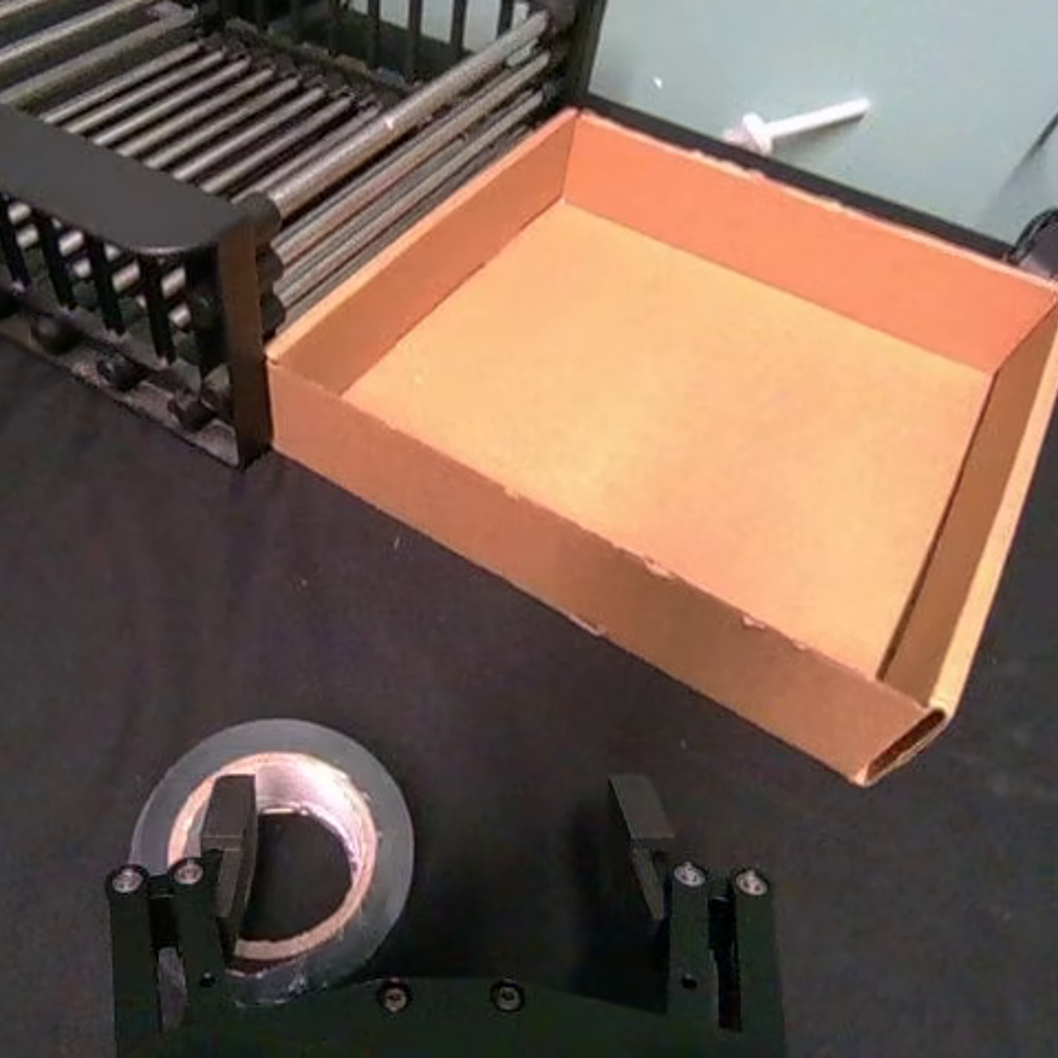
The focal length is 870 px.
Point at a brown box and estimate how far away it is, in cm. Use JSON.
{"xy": [721, 408], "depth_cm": 30.6}
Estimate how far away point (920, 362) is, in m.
0.33
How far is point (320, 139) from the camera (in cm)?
39.8
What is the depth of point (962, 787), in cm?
22.1
